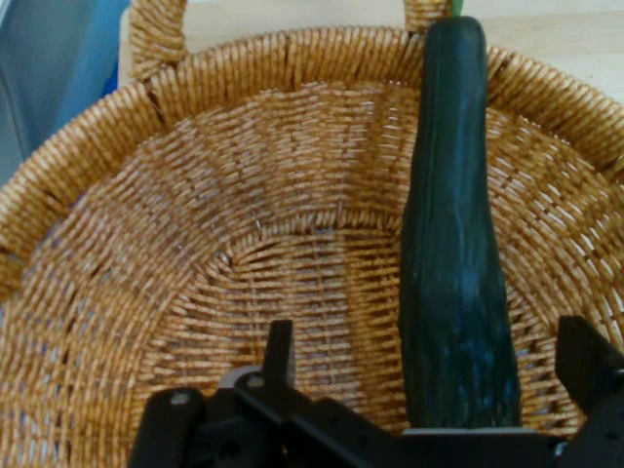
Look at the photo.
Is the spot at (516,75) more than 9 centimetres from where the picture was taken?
yes
